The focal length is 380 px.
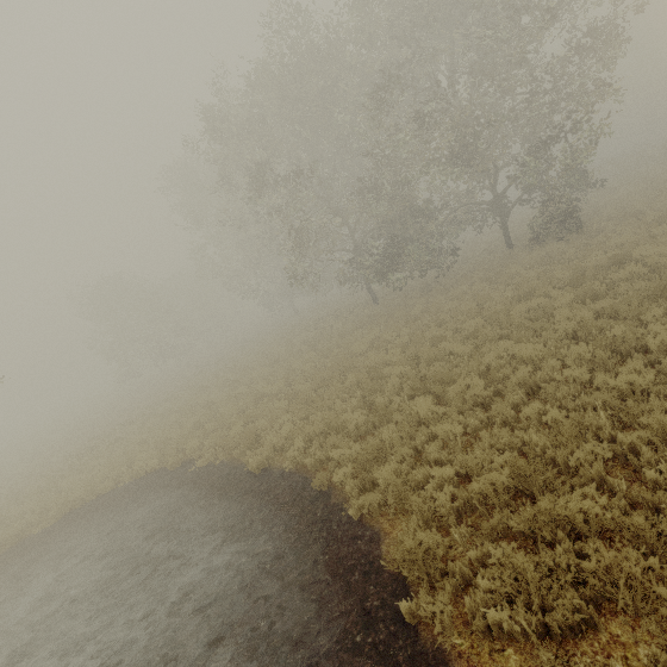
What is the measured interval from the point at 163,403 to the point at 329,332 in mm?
12144

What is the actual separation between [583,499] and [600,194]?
29.9 m

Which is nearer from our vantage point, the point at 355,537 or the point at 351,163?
the point at 355,537

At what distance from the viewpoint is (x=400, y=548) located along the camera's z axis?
15.7 ft

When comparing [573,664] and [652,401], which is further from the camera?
[652,401]

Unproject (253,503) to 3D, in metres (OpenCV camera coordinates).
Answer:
(-1.88, 4.00, 9.01)

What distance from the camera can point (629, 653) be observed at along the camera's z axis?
135 inches

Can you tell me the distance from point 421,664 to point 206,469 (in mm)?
9521

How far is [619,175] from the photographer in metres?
32.8

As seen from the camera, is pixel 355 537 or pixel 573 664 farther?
pixel 355 537

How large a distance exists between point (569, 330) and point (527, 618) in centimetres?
726

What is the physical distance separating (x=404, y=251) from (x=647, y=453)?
17.1 m

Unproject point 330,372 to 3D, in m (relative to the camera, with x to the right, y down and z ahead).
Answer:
(-0.10, 1.53, 14.99)

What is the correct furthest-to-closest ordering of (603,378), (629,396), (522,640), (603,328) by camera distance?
(603,328) → (603,378) → (629,396) → (522,640)

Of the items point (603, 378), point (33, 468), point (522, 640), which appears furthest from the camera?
point (33, 468)

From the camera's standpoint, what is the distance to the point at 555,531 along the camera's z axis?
4571 mm

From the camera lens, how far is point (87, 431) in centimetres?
2814

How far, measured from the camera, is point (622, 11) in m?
15.9

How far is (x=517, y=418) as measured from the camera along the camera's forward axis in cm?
748

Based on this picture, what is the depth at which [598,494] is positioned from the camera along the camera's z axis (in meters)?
4.82
